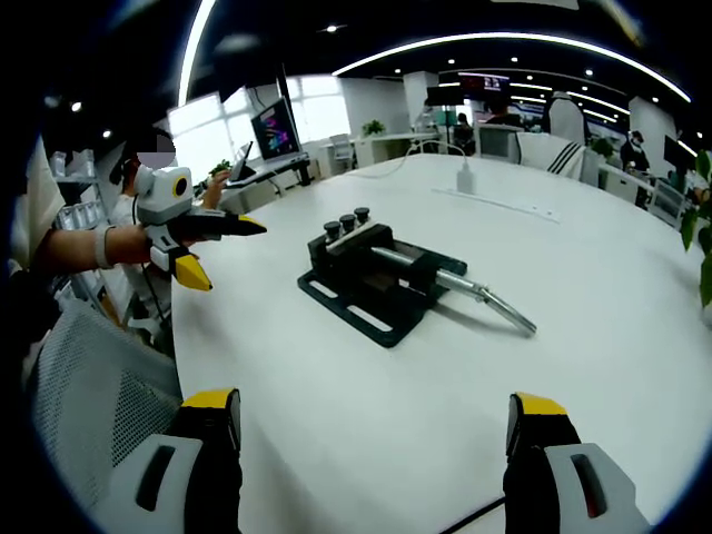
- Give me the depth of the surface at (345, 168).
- approximately 4216mm
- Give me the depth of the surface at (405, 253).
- approximately 246mm
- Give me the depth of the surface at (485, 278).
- approximately 235mm
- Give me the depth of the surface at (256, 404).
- approximately 154mm
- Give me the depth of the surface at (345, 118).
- approximately 4094mm
